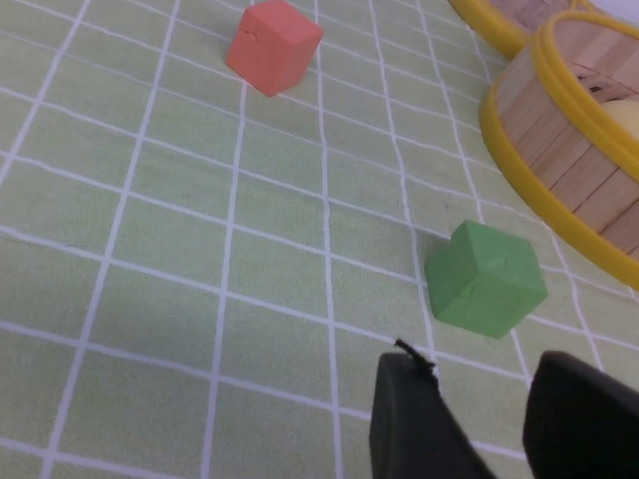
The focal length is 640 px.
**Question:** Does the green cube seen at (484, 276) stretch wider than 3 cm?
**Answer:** yes

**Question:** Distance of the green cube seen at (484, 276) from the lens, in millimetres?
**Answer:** 271 mm

